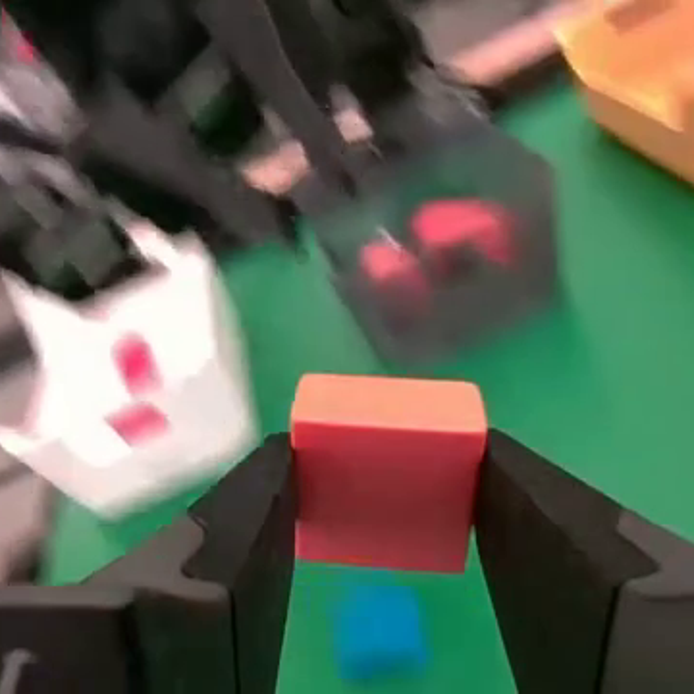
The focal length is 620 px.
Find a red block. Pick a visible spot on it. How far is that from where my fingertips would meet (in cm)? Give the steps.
Where the fingertips would meet: pixel (374, 456), depth ≈ 10.9 cm
Red block: pixel (390, 432), depth ≈ 8.9 cm
Ahead = object depth − fingertip depth = 8.9 − 10.9 = -2.0 cm
Right of the fingertips ≈ 0.0 cm
Down from the fingertips ≈ -0.7 cm
Total distance = √(ahead² + right² + down²) = √((-2.0)² + 0.0² + (-0.7)²) = 2.1 cm
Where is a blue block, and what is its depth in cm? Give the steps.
Position in the image: (380, 642)
Edges: (335, 638), (419, 625)
Size in the image = √((419 − 335)² + (638 − 625)²) = 85 px
Actual size ≈ 3.4 cm
Distance = focal length × actual size ÷ size in the image = 620 × 3.4 ÷ 85 = 24.8 cm
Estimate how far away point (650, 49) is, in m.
0.46
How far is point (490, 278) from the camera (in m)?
0.33
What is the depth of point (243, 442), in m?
0.37
